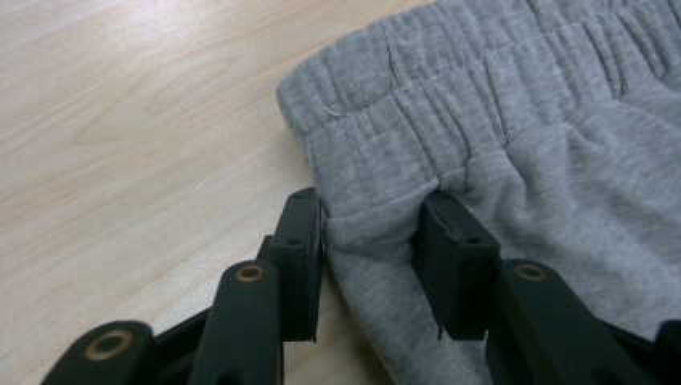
Estimate the real-world distance between the spot at pixel (606, 235) and the spot at pixel (206, 191). Report lengths in m. About 0.121 m.
Distance of the spot at pixel (47, 149) from the lens in m? 0.121 m, roughly.
Check whether the spot at pixel (113, 111) lies at a greater depth than the spot at pixel (606, 235). yep
What's the depth to the spot at pixel (540, 24) in m? Depth: 0.103 m.
